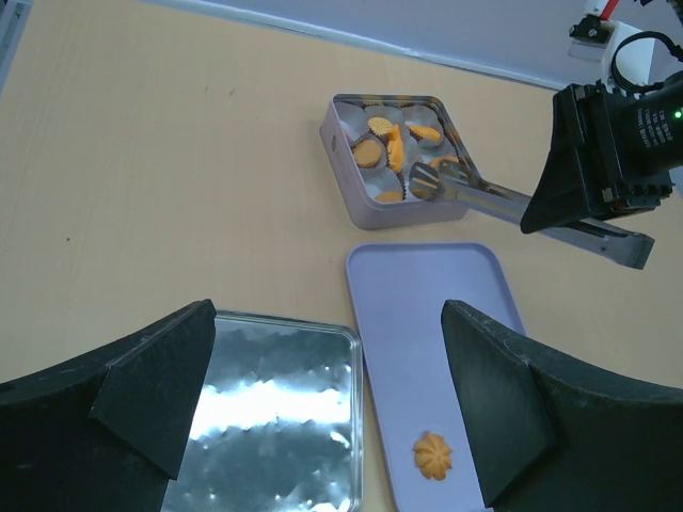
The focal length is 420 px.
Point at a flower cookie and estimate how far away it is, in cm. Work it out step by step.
Location: (432, 456)
Edges: (414, 456), (450, 456)
Size in the image = 450 - 414 = 36 px
Real size ~ 3.7 cm
Depth = focal length * real size / size in the image = 420 * 3.7 / 36 = 43.2 cm
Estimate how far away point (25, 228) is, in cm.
40.2
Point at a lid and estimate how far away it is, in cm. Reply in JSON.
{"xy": [256, 427], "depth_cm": 38.5}
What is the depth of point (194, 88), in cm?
55.1
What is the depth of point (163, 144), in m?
0.495
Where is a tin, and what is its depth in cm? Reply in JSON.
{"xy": [395, 213], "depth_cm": 51.6}
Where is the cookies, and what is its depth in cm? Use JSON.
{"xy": [397, 152], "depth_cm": 56.3}
